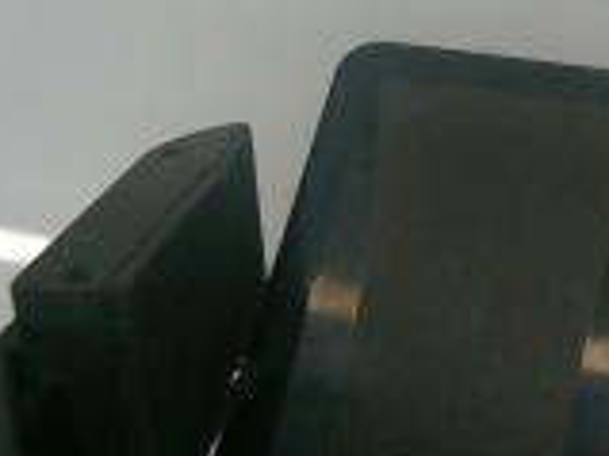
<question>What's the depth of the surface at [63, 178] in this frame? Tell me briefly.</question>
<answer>From where the picture was taken, the surface at [63, 178] is about 0.160 metres away.</answer>
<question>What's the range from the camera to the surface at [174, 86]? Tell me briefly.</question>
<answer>Measured from the camera, the surface at [174, 86] is 0.162 metres away.</answer>
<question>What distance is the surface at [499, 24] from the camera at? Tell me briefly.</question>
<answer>The estimated depth of the surface at [499, 24] from the camera is 0.148 metres.</answer>
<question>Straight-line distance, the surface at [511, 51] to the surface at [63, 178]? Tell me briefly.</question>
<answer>Straight-line distance, the surface at [511, 51] to the surface at [63, 178]: 0.083 metres.</answer>
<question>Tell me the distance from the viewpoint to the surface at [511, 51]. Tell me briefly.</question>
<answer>From the lens, the surface at [511, 51] is about 0.145 metres away.</answer>
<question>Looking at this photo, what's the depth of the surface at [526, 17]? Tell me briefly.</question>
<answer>From the viewpoint of this photo, the surface at [526, 17] is 0.147 metres away.</answer>
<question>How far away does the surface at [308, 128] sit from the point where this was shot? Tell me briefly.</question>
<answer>The surface at [308, 128] appears at a camera distance of 0.151 metres.</answer>
